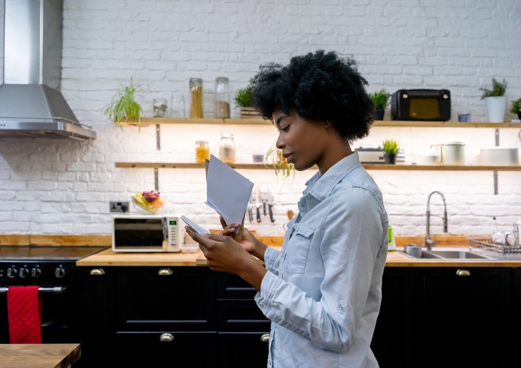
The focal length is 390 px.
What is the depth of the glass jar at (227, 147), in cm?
294.7
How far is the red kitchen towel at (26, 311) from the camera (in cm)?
235.9
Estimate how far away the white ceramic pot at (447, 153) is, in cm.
300.2
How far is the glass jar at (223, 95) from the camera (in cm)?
299.4
